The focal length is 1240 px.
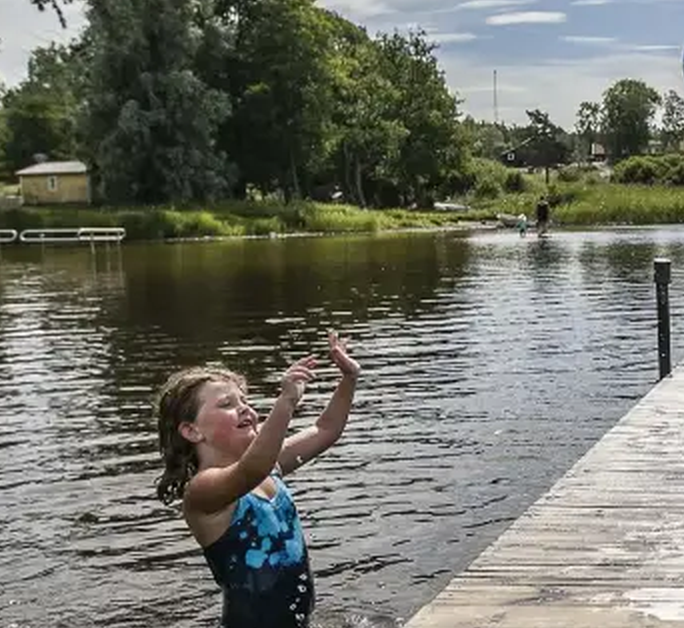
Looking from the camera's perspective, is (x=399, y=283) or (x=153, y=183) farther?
(x=153, y=183)

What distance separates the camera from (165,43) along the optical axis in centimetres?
6910

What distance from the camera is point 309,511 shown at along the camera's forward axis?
10967 mm

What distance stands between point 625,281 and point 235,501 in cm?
2952

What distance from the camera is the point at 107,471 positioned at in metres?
12.9

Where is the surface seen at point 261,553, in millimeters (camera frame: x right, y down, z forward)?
(-407, 1217, 6401)

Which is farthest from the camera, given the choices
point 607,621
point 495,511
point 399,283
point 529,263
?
point 529,263

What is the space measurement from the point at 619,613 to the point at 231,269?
37.3 meters

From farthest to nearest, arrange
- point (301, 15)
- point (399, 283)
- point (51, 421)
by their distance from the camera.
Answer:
point (301, 15) → point (399, 283) → point (51, 421)

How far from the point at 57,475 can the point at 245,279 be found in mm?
25022

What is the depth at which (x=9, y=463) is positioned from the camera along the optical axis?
13.4m

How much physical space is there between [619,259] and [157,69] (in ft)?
113

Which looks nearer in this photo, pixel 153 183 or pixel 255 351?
pixel 255 351

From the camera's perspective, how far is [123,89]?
69074 mm

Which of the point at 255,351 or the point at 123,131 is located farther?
the point at 123,131

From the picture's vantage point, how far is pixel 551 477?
11.8m

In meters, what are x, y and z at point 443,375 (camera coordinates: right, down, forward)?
(1.51, 0.91, 18.39)

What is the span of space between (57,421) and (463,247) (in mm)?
42685

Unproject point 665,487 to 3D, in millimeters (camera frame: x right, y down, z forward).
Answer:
(2203, 1182, 8335)

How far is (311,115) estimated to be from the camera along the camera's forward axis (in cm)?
7760

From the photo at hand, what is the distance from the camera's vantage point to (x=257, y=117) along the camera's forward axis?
77.0 metres

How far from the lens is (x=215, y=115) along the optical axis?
69.0 meters

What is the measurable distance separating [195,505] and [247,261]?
135 feet
